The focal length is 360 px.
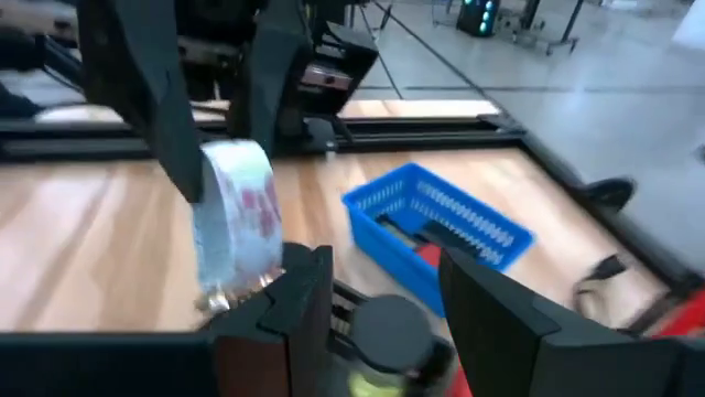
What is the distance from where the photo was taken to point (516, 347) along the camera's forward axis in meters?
0.065

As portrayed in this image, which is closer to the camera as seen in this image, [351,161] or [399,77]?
[351,161]

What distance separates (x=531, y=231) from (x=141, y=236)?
0.433 metres

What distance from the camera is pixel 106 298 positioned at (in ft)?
1.006

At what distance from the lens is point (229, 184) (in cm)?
12.2

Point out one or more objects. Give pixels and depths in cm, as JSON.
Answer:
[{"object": "roll", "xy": [238, 225], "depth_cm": 12.4}]

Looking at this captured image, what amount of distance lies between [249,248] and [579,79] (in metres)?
4.428

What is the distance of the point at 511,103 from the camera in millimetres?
3030

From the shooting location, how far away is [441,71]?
349.6 cm

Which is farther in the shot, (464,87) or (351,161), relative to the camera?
(464,87)

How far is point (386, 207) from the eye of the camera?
0.405 metres

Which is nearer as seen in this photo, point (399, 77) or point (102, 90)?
point (102, 90)

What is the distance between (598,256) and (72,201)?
0.593 meters

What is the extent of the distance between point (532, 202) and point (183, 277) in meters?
0.422

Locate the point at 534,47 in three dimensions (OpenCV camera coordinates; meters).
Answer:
(2.268, -1.909, 4.451)

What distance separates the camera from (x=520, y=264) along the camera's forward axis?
0.381m

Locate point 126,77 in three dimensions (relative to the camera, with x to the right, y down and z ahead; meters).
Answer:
(-0.091, -0.049, 0.143)

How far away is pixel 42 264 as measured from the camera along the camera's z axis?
32.8 cm
